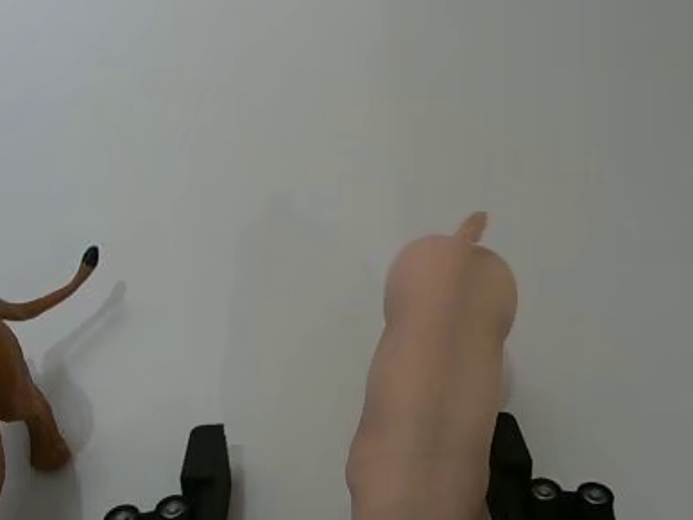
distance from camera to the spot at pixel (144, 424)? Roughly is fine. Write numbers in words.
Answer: Eighteen centimetres.
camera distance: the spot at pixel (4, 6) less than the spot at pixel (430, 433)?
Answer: No.
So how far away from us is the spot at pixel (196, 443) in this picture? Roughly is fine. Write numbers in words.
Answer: Sixteen centimetres.
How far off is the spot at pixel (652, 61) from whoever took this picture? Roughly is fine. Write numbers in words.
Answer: Twenty-seven centimetres.
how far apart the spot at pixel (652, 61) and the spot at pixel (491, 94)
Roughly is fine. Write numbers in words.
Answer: Seven centimetres.
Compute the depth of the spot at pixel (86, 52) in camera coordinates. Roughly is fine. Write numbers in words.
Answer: Twenty-six centimetres.
